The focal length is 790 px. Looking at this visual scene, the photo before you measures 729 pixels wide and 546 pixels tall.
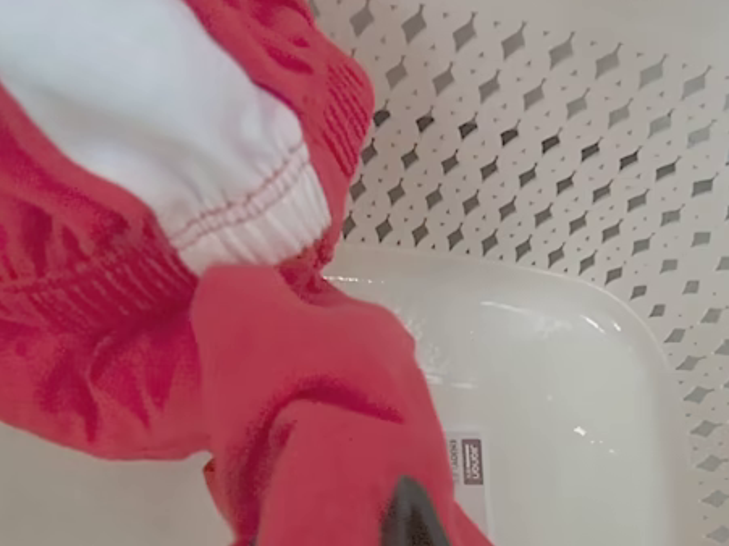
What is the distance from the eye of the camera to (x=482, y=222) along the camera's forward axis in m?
0.282

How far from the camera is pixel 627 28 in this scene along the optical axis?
8.39 inches

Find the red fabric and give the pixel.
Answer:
(52, 205)

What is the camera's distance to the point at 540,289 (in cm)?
28.5

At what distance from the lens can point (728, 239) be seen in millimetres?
227

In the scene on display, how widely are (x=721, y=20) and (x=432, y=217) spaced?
113 millimetres

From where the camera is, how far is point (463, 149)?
0.261 metres

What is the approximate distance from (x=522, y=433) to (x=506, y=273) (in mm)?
59

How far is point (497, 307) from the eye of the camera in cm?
29.3

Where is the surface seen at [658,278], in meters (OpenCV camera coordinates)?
(0.093, 0.002, 0.251)

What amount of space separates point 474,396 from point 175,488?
4.34 inches

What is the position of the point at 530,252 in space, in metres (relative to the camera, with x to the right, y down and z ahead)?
(0.059, -0.006, 0.281)

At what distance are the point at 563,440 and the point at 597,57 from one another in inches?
4.99

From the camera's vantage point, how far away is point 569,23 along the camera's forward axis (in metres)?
0.217

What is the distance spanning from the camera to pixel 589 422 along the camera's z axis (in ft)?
0.903
